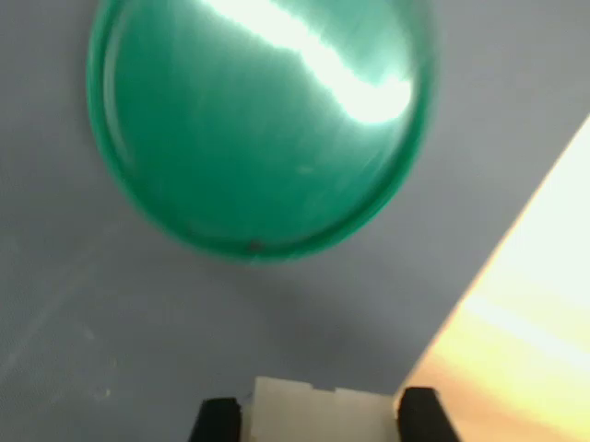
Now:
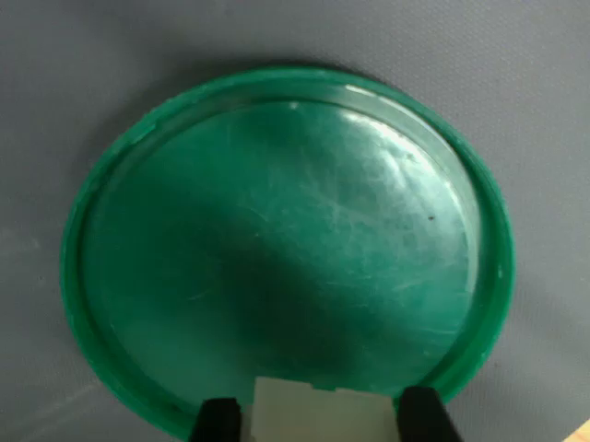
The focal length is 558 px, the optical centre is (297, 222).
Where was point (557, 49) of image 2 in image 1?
out of view
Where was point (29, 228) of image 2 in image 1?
[64, 100]
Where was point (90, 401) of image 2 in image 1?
[123, 245]
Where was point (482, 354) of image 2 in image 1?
[408, 154]
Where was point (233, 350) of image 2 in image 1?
[223, 180]
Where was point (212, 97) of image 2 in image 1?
out of view
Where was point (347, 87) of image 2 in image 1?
out of view
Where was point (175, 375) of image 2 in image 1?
[183, 207]
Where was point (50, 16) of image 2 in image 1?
out of view
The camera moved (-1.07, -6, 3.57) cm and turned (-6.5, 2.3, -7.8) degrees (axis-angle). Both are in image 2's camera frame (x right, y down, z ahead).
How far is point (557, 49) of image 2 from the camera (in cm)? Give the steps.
Same point in image 1: out of view, so can't triangulate
Depth by eye ≈ 10.0 cm
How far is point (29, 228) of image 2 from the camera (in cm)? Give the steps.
Same point in image 1: (64, 100)
Lens distortion: small
Without the rotation = (64, 100) rotated by (6.5, -2.3, 7.8) degrees = (53, -5)
Shift in y = -5 - 228 = -233 px
Pixels from centre = -5 - 222 = -227 px
Depth = (focal length × move down - pixels from centre × move ahead) / shift = (558 × (-6) - (-227) × 3.57) / (-233) = (-3348 - (-810.39)) / (-233) = -2537.61 / (-233) = 10.9 cm
